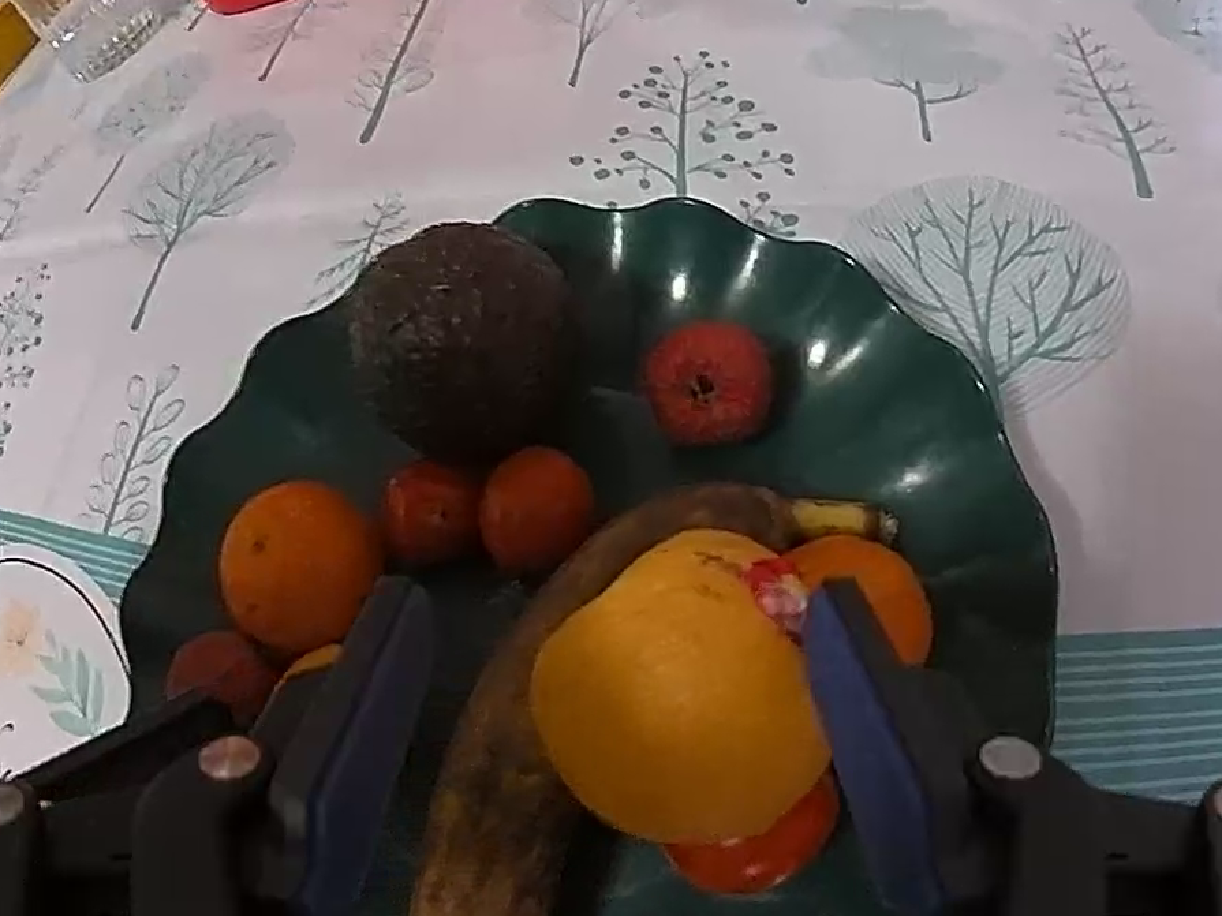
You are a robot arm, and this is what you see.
Turned a quarter turn clockwise, would the large orange at (298, 556) sit above the yellow fruit at (669, 703) in the picture?
A) yes
B) no
-> A)
If the camera fired its flash, would the yellow fruit at (669, 703) catch less of that light than the avocado?
A) yes
B) no
-> B)
With depth measured from the camera, does `depth(the yellow fruit at (669, 703)) < depth(the avocado)` hold?
A) no
B) yes
-> B)
